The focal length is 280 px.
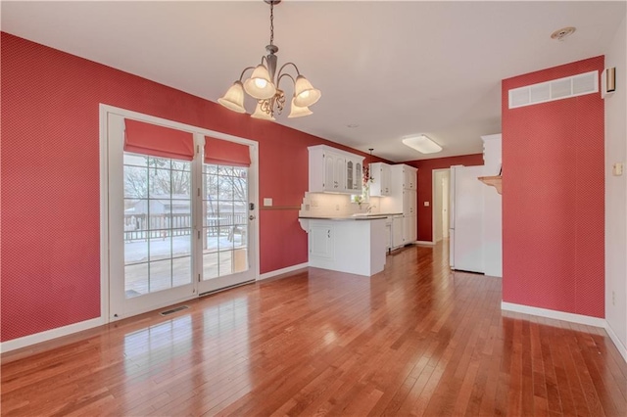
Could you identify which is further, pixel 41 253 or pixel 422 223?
pixel 422 223

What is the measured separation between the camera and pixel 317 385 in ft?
6.01

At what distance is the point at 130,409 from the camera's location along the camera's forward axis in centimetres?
162

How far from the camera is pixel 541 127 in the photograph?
2.93 meters

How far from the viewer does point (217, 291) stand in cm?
385

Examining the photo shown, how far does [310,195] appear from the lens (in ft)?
18.4

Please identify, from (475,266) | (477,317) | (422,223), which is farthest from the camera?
(422,223)

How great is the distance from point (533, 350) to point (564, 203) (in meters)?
1.53

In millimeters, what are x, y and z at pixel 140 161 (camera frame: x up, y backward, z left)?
(529, -3111, 1927)

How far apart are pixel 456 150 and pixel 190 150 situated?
20.6ft

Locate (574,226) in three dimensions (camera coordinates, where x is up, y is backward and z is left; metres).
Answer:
(-0.18, -2.76, -2.58)

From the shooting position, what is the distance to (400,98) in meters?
3.68

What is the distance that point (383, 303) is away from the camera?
3.34 metres

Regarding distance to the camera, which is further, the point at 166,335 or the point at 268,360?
the point at 166,335

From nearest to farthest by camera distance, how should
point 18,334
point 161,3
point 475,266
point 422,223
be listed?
1. point 161,3
2. point 18,334
3. point 475,266
4. point 422,223

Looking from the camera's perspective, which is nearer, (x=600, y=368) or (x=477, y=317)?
(x=600, y=368)

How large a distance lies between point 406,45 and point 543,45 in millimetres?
1209

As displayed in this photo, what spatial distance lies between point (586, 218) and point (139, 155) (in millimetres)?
4645

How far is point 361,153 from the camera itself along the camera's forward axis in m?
7.31

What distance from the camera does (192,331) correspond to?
266 cm

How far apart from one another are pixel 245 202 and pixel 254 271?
3.59 feet

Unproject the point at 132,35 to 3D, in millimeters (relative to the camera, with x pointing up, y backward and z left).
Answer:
(1449, -2340, 1515)

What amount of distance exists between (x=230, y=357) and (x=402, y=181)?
653 cm
